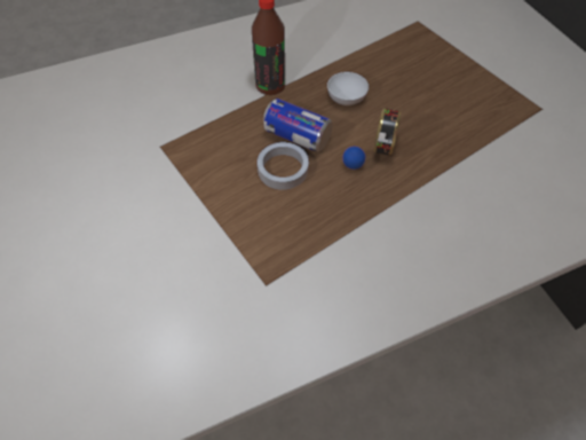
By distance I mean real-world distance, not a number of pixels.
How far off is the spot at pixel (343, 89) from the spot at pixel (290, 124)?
19.9 cm
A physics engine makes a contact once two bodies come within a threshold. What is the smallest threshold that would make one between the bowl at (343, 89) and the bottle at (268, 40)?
9.2 cm
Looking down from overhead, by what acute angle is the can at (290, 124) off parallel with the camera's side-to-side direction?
29 deg
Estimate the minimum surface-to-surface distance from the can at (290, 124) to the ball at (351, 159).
4.5 cm
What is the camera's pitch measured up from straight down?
34 deg
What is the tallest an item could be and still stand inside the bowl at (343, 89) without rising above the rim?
3.2 cm
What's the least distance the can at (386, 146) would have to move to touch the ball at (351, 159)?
2.0 cm
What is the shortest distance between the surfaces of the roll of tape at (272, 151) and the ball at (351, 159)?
6.5 cm
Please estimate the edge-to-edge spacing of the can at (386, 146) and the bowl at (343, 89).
7.2 cm
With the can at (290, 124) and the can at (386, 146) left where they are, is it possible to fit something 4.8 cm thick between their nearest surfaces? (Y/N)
Y
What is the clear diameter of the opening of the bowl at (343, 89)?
8.1 cm
